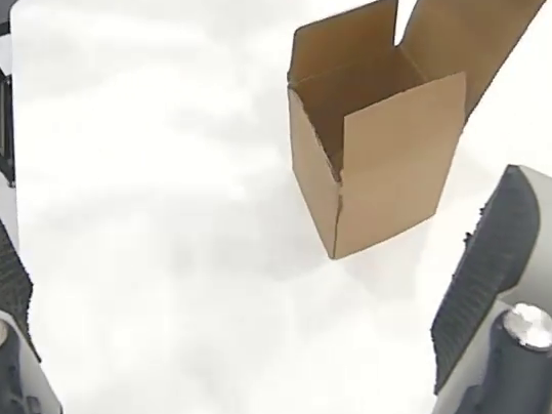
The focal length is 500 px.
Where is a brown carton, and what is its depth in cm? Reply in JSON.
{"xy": [376, 111], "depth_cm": 23.2}
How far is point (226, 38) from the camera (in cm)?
48.1
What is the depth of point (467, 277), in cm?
9.4
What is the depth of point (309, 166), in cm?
31.5
